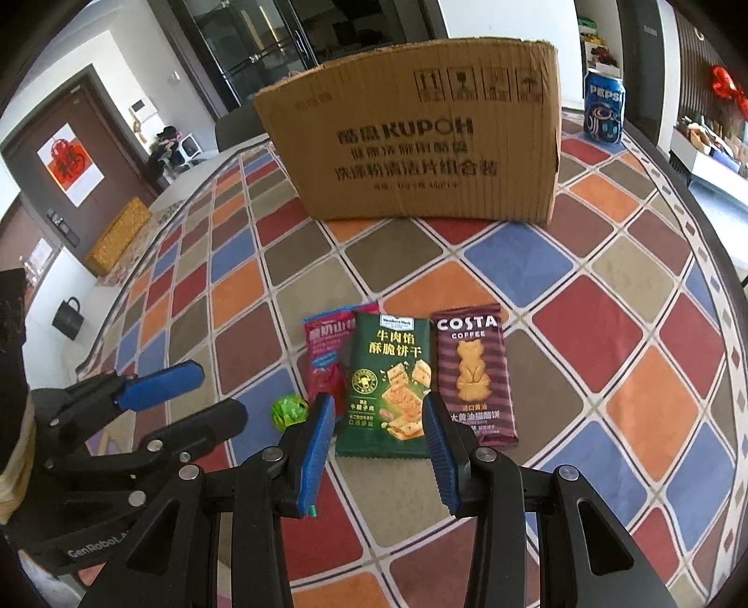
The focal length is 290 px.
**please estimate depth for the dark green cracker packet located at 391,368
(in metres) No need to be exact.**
Roughly 0.15 m from the viewpoint.

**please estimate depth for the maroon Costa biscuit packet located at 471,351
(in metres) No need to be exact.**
Roughly 0.16 m from the viewpoint.

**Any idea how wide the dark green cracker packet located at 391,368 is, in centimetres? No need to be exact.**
Best guess: 4 cm.

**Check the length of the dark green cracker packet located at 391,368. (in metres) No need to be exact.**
Around 0.08 m long.

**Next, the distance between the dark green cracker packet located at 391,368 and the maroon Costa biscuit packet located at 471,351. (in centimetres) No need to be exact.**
About 5 cm, straight-line.

